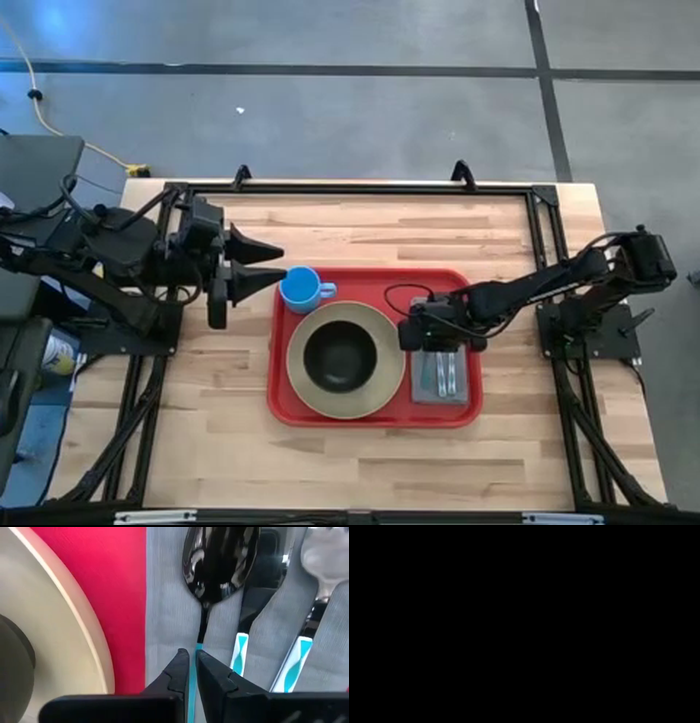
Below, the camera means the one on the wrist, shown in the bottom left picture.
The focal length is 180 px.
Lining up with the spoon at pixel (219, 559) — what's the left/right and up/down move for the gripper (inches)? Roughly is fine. The horizontal and vertical correction to target the spoon at pixel (219, 559) is 0 inches to the right and 2 inches up.
